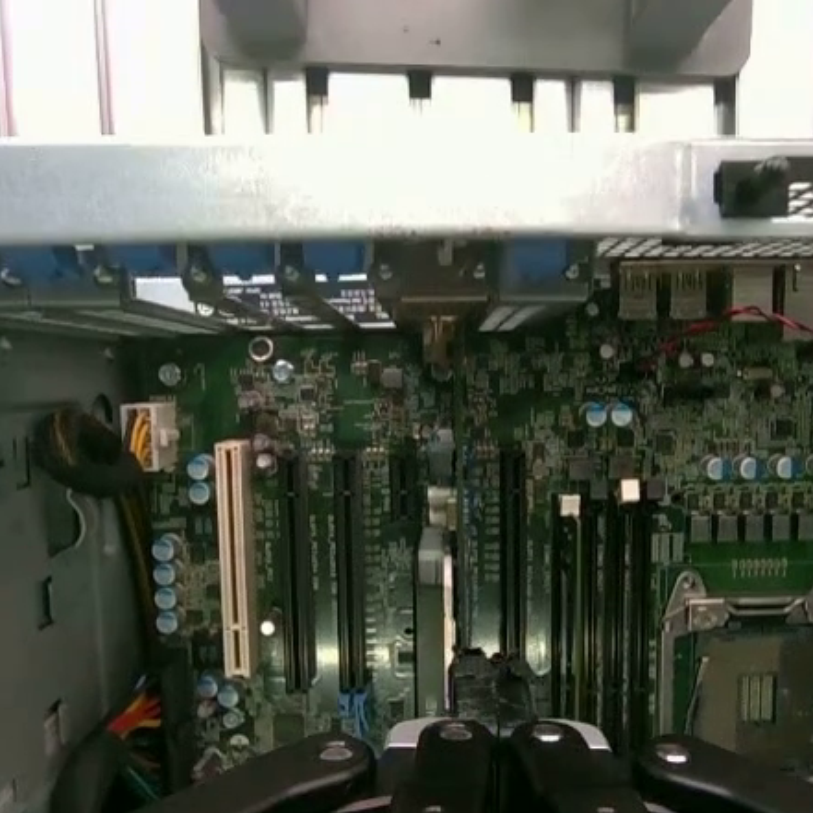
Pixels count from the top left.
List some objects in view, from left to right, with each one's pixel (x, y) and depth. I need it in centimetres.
1. black cable bundle: [76, 448]; 20.7 cm
2. red cable: [144, 708]; 24.6 cm

